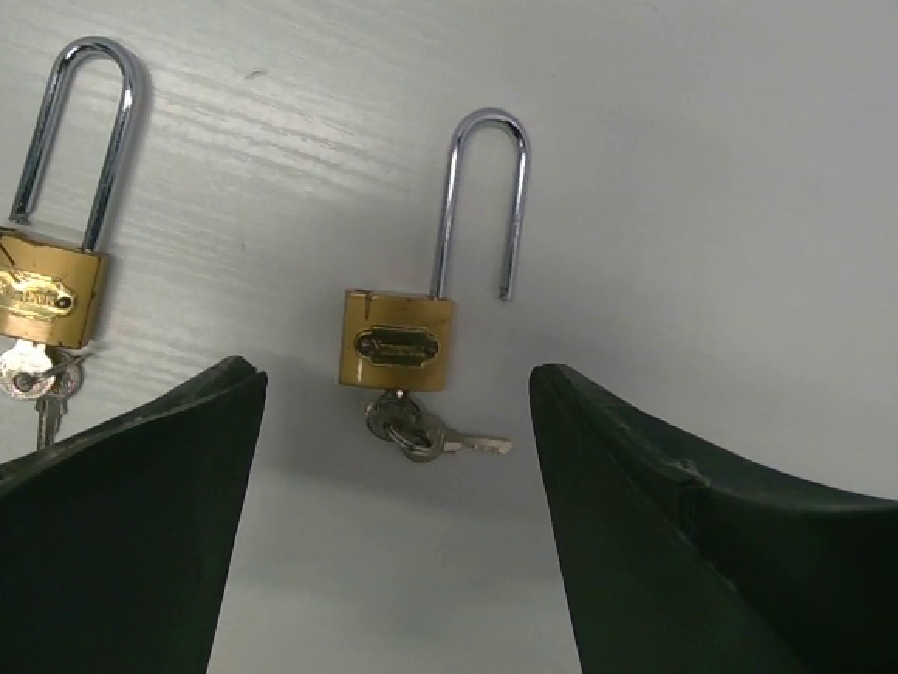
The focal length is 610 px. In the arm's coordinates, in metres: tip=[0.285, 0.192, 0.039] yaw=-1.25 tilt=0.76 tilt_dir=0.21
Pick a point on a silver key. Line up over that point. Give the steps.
Silver key: pixel (425, 434)
Spot straight below the gripper: (389, 359)
Gap right in the picture ~ 0.011 m
Gap up in the picture ~ -0.025 m
Picture right, in the arm's axes = (cos(yaw), sin(yaw)) = (cos(-1.25), sin(-1.25)) = (0.315, -0.949)
Picture up, in the arm's axes = (-sin(yaw), cos(yaw)) = (0.949, 0.315)
Move = gap right * picture right + gap up * picture up = 0.011 * (0.315, -0.949) + (-0.025) * (0.949, 0.315) = (-0.020, -0.018) m
Target = tip + move = (0.285, 0.192) + (-0.020, -0.018) = (0.265, 0.174) m
Length of the move = sqrt((-0.020)**2 + (-0.018)**2) = 0.027 m
Lined up to begin with (within 0.02 m)? 0.027 >= 0.02, so no
